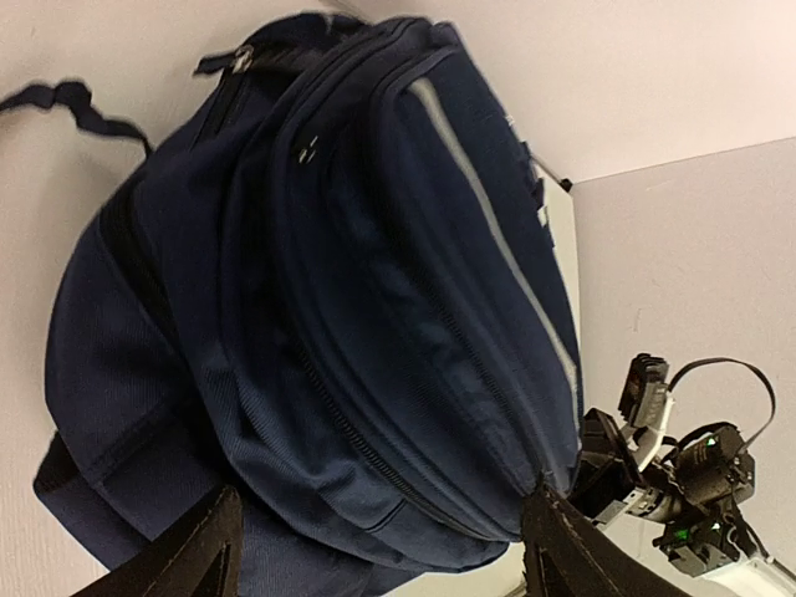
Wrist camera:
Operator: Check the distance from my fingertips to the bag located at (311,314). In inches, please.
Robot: The gap is 2.2 in.
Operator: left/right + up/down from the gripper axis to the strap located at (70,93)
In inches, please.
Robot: It's 8.3 in to the left and 4.6 in up.
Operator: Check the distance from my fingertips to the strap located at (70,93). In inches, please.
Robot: The gap is 11.8 in.
